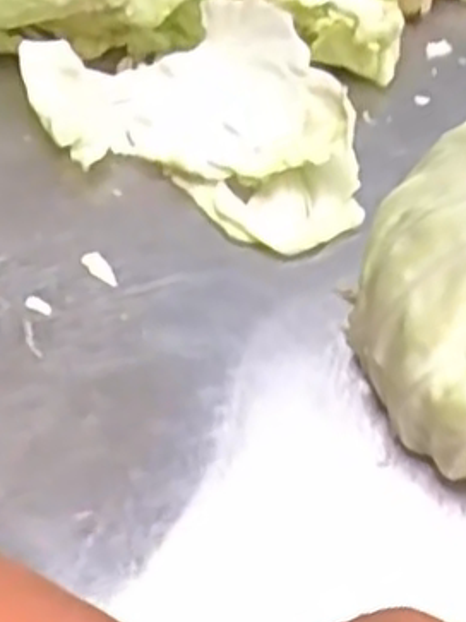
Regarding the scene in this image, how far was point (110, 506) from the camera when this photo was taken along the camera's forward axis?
28.3 centimetres

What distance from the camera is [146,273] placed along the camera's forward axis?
328 millimetres

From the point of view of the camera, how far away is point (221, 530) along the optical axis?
28.2cm

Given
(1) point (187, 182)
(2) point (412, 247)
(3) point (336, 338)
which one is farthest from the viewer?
(1) point (187, 182)

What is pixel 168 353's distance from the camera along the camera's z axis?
0.312 meters

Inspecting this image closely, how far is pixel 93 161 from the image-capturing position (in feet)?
1.150

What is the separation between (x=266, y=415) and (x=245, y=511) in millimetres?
28

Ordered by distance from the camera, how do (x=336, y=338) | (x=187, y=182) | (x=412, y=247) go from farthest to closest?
1. (x=187, y=182)
2. (x=336, y=338)
3. (x=412, y=247)

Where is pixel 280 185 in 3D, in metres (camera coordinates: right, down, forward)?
(0.016, -0.042, 0.347)

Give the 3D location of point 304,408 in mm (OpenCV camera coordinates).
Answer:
(20, 28, 300)

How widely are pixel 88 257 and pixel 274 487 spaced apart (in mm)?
95

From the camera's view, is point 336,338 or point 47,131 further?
point 47,131

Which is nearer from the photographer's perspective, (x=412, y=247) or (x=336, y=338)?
(x=412, y=247)

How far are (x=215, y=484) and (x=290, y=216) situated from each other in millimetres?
103

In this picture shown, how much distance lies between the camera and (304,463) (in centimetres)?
29.2

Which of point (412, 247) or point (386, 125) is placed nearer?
point (412, 247)

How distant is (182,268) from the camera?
32.9 centimetres

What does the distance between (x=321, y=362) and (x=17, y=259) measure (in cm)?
10.1

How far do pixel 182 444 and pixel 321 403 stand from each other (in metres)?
0.041

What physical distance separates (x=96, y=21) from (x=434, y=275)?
17.3cm

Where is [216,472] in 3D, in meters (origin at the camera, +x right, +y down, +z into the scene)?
(-0.004, 0.044, 0.289)

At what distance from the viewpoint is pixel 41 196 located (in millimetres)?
347

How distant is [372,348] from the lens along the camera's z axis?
0.943 ft
